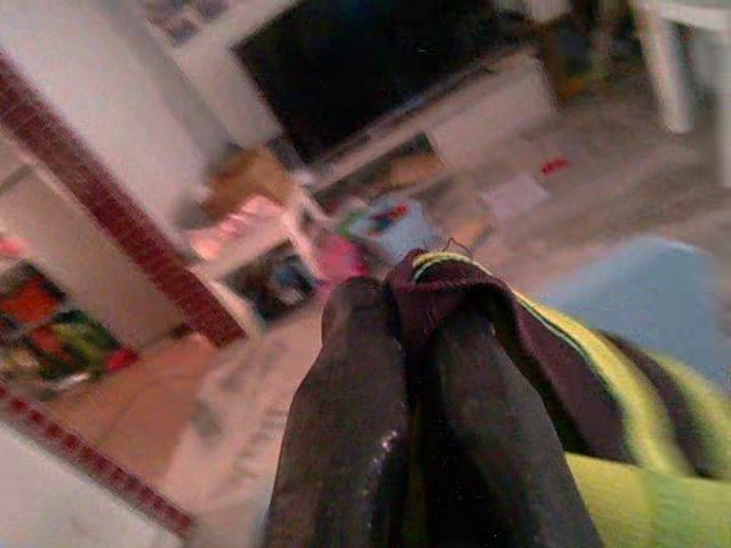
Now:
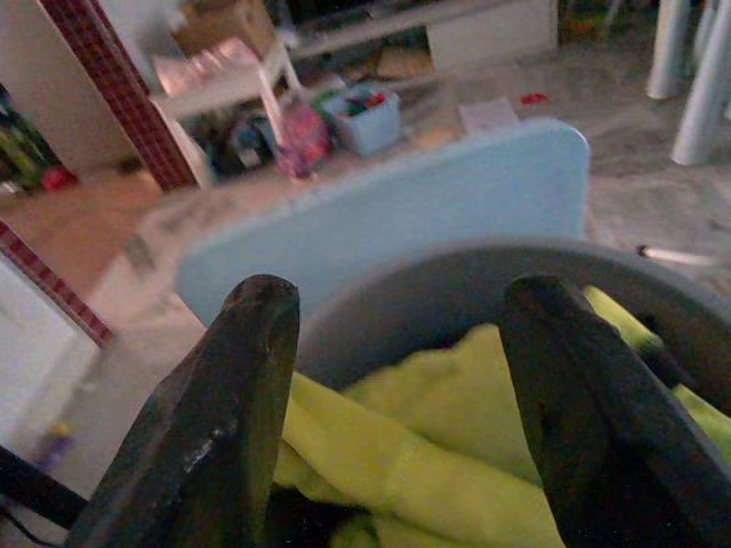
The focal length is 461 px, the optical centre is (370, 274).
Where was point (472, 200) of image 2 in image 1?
hidden
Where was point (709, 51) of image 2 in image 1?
[725, 79]
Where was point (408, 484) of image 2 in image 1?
out of view
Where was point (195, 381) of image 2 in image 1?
on the gripper
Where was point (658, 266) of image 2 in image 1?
out of view
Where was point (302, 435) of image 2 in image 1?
out of view
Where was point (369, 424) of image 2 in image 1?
out of view
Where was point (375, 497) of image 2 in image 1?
out of view
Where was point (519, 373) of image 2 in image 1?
on the gripper
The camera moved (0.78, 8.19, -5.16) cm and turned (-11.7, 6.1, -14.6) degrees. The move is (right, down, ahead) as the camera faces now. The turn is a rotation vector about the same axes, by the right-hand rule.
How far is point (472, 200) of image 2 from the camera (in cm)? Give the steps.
Same point in image 1: hidden, so can't triangulate
Depth by eye ~ 40.8 cm
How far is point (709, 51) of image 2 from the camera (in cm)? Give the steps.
Same point in image 1: (725, 79)
Lens distortion: small
Corrected for the turn = (725, 79) rotated by (11.7, -6.1, 14.6) degrees = (728, 75)
Shift in y = 75 - 51 = 24 px
Pixels from centre = 75 - 274 = -199 px
Depth = (focal length * move down - pixels from centre * move ahead) / shift = (461 * 8.19 - (-199) * (-5.16)) / 24 = (3775.59 - 1026.84) / 24 = 2748.75 / 24 = 114.5 cm
